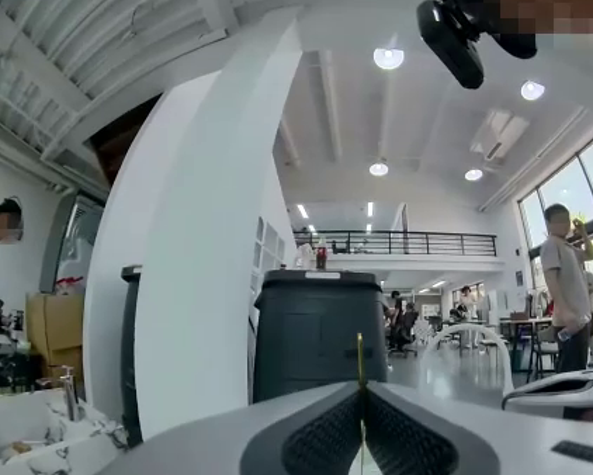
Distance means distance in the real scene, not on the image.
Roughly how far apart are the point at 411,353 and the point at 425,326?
1153mm

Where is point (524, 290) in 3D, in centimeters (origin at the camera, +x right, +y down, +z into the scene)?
(539.4, 103.0, 309.3)

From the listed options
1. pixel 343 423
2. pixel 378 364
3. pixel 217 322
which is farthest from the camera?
pixel 378 364

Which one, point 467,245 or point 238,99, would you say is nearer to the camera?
point 238,99

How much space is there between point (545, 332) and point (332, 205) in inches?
220.81

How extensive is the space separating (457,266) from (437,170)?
9.179ft

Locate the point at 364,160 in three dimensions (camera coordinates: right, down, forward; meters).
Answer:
(1.827, -2.237, 5.804)

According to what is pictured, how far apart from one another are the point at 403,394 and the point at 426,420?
2.7 centimetres

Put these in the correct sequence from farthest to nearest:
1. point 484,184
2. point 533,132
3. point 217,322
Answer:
1. point 484,184
2. point 533,132
3. point 217,322

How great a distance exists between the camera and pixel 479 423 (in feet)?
0.114

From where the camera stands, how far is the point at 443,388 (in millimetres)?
1567

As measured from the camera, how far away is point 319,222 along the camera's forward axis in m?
6.567

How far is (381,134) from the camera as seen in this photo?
4.857 m

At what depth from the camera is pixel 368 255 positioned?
530.1 centimetres

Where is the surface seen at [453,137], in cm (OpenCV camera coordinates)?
(351.3, -262.7, 408.3)

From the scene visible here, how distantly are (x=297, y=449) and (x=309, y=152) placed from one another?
6.382 metres

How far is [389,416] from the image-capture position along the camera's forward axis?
0.207 ft

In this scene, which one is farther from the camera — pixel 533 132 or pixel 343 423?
pixel 533 132

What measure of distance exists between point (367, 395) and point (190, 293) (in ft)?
1.603

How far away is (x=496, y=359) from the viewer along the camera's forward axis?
6.489 feet

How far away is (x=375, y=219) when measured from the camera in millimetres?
6007

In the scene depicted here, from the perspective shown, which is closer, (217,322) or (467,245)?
(217,322)

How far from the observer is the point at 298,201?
6.195 m
